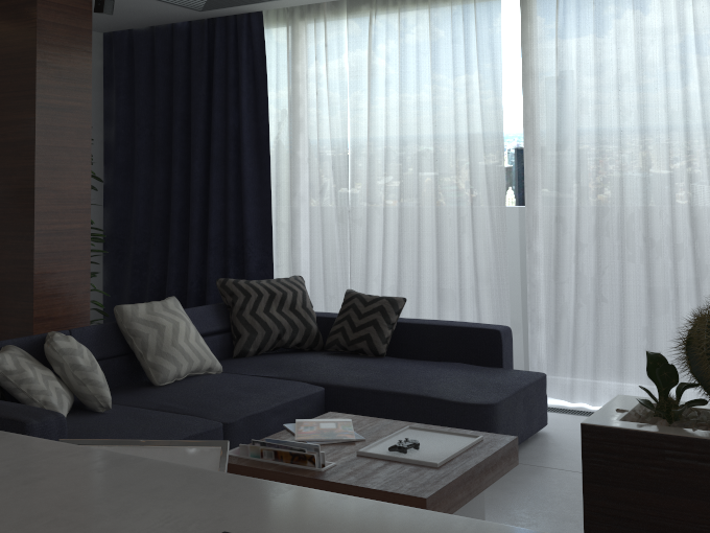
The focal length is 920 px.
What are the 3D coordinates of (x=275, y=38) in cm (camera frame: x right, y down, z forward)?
(-58, -164, 651)

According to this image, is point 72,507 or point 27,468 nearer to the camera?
point 72,507

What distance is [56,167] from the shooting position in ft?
18.0

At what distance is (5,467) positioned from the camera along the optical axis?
1.65m

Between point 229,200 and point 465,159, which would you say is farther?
point 229,200

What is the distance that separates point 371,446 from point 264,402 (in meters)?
1.02

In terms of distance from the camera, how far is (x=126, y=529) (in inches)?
53.4

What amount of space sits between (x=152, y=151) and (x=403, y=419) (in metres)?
3.47

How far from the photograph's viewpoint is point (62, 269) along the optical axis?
18.3ft

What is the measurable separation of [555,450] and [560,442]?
0.54ft

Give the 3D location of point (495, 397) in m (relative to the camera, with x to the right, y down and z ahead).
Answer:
(0.64, 0.59, 4.43)

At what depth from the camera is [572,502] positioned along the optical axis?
3902 millimetres

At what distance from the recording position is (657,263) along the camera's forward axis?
528 cm

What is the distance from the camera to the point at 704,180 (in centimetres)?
515

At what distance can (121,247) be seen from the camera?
722 centimetres

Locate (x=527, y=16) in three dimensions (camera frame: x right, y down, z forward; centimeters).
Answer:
(106, -152, 551)

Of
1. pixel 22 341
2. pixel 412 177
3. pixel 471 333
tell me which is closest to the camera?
pixel 22 341

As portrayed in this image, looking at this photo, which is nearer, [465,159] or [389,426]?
[389,426]

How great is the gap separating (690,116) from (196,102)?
3441mm

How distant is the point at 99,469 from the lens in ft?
5.37

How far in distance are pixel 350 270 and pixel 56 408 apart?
2.86 meters

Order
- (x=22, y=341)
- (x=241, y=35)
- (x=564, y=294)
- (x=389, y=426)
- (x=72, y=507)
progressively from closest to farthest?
(x=72, y=507)
(x=389, y=426)
(x=22, y=341)
(x=564, y=294)
(x=241, y=35)

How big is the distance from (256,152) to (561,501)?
11.5 ft
